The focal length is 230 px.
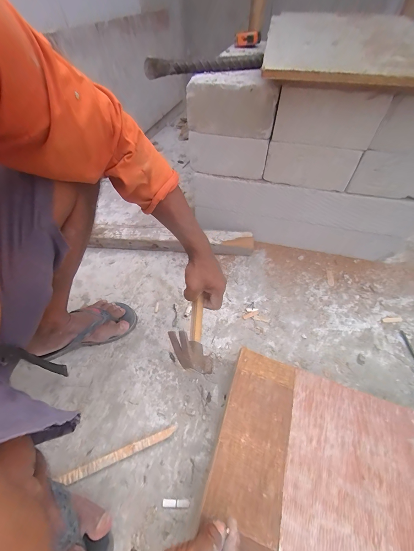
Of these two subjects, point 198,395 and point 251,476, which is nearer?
point 251,476

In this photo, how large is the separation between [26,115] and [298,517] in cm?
55.4

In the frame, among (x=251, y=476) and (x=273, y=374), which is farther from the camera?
(x=273, y=374)

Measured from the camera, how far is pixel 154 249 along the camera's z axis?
71.8 centimetres

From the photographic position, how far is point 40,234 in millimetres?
323

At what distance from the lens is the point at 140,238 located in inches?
26.93

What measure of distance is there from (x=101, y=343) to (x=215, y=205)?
479 millimetres

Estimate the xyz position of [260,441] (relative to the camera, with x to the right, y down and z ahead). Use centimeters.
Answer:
(8.1, 25.4, 34.5)

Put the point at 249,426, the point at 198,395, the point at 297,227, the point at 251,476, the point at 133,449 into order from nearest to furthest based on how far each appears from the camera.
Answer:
the point at 251,476 < the point at 249,426 < the point at 133,449 < the point at 198,395 < the point at 297,227

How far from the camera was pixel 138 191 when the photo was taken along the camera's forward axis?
34.6 centimetres

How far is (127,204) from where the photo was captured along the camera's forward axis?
0.84 m

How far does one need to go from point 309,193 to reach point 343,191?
0.08 m

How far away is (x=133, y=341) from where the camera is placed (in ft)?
1.74

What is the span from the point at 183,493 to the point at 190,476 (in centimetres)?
2.3

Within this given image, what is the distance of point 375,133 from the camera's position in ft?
1.49

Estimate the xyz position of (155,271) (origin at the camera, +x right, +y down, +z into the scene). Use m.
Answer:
(-0.152, -0.011, 0.666)

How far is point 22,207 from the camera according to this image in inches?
11.94

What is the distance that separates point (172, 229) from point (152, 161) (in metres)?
0.11

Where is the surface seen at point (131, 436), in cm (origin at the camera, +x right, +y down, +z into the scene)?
(-13.8, 29.4, 41.4)

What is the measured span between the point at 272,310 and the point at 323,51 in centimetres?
60.0

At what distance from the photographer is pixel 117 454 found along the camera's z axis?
1.283 ft

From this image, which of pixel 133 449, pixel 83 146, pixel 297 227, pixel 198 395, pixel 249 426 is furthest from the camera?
pixel 297 227
